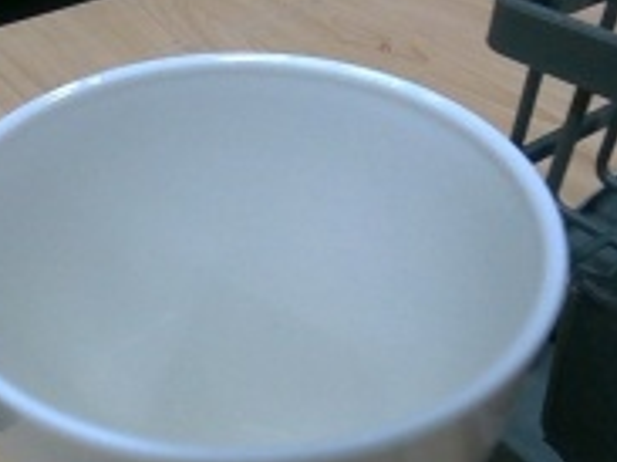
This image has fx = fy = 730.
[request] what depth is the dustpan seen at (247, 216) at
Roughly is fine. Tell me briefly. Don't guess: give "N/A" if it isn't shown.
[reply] N/A
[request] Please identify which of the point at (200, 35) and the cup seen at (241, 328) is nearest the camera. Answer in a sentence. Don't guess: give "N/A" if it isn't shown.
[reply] Looking at the point at (200, 35) and the cup seen at (241, 328), what sits nearer the lens is the cup seen at (241, 328).
